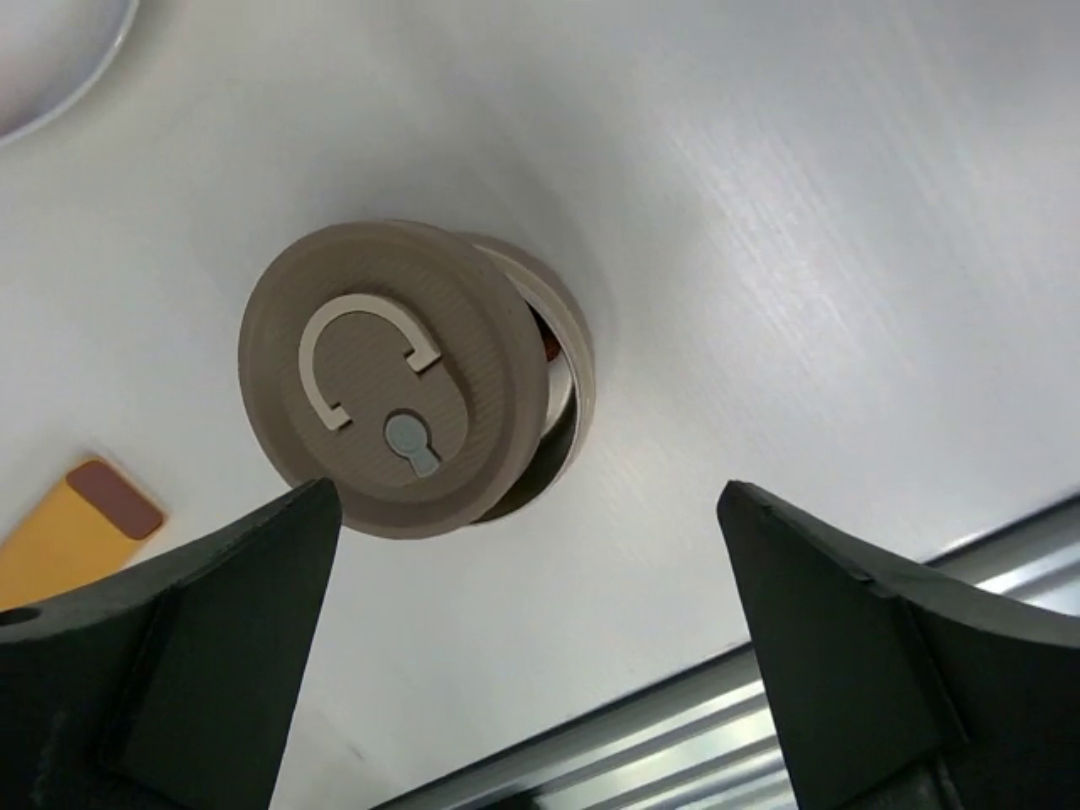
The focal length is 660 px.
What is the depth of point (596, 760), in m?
0.384
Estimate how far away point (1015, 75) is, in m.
0.235
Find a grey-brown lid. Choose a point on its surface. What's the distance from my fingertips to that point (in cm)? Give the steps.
Where the fingertips would meet: pixel (534, 496), depth ~ 14.9 cm
Grey-brown lid: pixel (388, 345), depth ~ 22.9 cm
Forward = object depth - fingertip depth = 22.9 - 14.9 = 8.0 cm
Right of the fingertips ~ -5.1 cm
Down from the fingertips ~ -4.2 cm
Total distance = sqrt(forward**2 + right**2 + down**2) = sqrt(8.0**2 + (-5.1)**2 + (-4.2)**2) = 10.4 cm
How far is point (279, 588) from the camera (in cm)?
11.4
